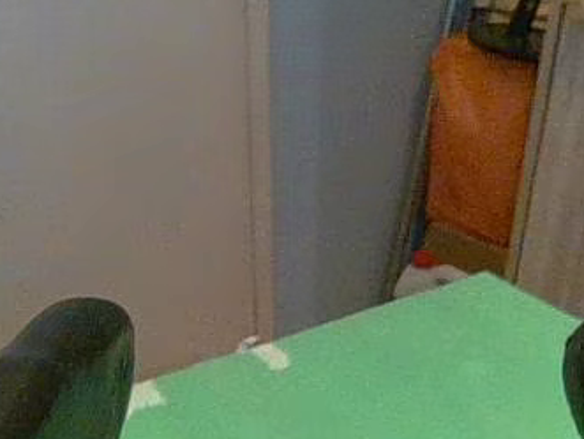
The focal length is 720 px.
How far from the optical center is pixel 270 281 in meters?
1.13

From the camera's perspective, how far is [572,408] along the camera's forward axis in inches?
3.93

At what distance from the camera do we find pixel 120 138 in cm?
90.2

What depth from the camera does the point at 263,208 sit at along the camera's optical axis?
1.07 m

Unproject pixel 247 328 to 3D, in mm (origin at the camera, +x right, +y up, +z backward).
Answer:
(-69, -175, -1136)

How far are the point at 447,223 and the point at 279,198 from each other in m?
0.31

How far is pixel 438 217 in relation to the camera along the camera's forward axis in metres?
1.23

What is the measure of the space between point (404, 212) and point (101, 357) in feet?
3.91

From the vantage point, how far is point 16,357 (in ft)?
0.26

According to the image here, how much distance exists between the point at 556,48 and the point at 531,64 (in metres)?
0.09

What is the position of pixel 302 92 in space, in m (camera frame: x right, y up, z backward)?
(0.016, 0.181, -1.059)

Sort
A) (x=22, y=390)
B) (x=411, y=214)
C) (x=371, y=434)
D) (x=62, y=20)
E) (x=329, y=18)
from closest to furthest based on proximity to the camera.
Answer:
1. (x=22, y=390)
2. (x=371, y=434)
3. (x=62, y=20)
4. (x=329, y=18)
5. (x=411, y=214)

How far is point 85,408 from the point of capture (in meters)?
0.08

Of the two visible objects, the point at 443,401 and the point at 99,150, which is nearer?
the point at 443,401

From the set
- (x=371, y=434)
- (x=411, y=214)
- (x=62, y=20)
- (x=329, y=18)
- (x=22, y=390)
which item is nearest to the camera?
(x=22, y=390)

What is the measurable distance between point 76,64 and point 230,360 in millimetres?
469

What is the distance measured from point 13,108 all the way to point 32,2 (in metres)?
0.12

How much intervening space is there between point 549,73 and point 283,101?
36.0 centimetres

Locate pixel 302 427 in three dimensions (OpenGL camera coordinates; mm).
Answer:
(7, -136, -459)

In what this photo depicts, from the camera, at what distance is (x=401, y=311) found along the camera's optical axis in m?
0.60

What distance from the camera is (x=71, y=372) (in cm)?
7.9

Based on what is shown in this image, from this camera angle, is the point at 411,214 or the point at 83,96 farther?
the point at 411,214

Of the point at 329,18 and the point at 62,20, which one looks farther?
the point at 329,18
